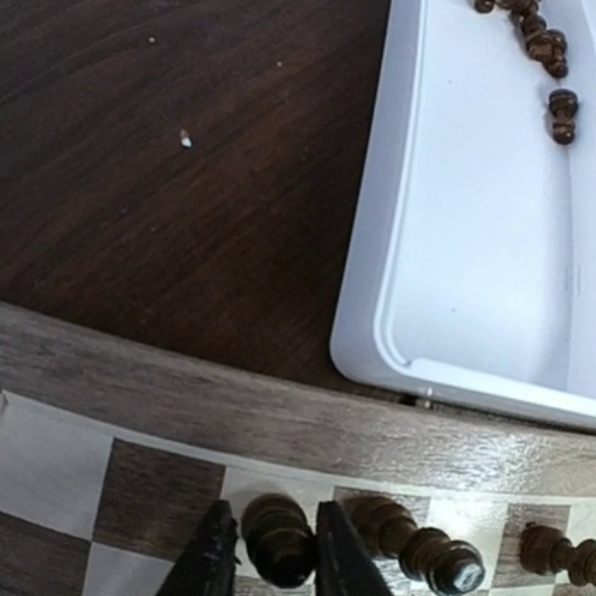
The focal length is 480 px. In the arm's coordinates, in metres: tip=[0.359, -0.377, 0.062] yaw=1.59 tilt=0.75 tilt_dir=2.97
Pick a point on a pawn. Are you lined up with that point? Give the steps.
Pawn: pixel (438, 561)
Spot straight below the gripper: (276, 522)
Gap right in the image ≈ 0.030 m
Gap up in the image ≈ -0.008 m
Image right, in the arm's axes = (cos(yaw), sin(yaw)) = (cos(1.59), sin(1.59)) = (-0.019, 1.000)
Image up, in the arm's axes = (-sin(yaw), cos(yaw)) = (-1.000, -0.019)
Move = gap right × image right + gap up × image up = 0.030 × (-0.019, 1.000) + (-0.008) × (-1.000, -0.019) = (0.007, 0.030) m
Target = tip + move = (0.359, -0.377) + (0.007, 0.030) = (0.366, -0.347) m
Length of the move = √(0.007² + 0.030²) = 0.031 m
Lined up (within 0.02 m)? 0.031 ≥ 0.02, so no
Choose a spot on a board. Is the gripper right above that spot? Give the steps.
Board: pixel (85, 448)
Spot straight below the gripper: (276, 522)
Gap right in the image ≈ -0.047 m
Gap up in the image ≈ 0.013 m
Image right, in the arm's axes = (cos(yaw), sin(yaw)) = (cos(1.59), sin(1.59)) = (-0.019, 1.000)
Image up, in the arm's axes = (-sin(yaw), cos(yaw)) = (-1.000, -0.019)
Move = gap right × image right + gap up × image up = -0.047 × (-0.019, 1.000) + 0.013 × (-1.000, -0.019) = (-0.012, -0.047) m
Target = tip + move = (0.359, -0.377) + (-0.012, -0.047) = (0.347, -0.424) m
Length of the move = √((-0.012)² + (-0.047)²) = 0.049 m
Lined up (within 0.02 m)? 0.049 ≥ 0.02, so no
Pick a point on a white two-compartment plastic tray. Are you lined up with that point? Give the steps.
White two-compartment plastic tray: pixel (527, 276)
Spot straight below the gripper: (276, 522)
Gap right in the image ≈ 0.112 m
Gap up in the image ≈ 0.076 m
Image right, in the arm's axes = (cos(yaw), sin(yaw)) = (cos(1.59), sin(1.59)) = (-0.019, 1.000)
Image up, in the arm's axes = (-sin(yaw), cos(yaw)) = (-1.000, -0.019)
Move = gap right × image right + gap up × image up = 0.112 × (-0.019, 1.000) + 0.076 × (-1.000, -0.019) = (-0.078, 0.111) m
Target = tip + move = (0.359, -0.377) + (-0.078, 0.111) = (0.281, -0.266) m
Length of the move = √((-0.078)² + 0.111²) = 0.136 m
Lined up (within 0.02 m)? 0.136 ≥ 0.02, so no
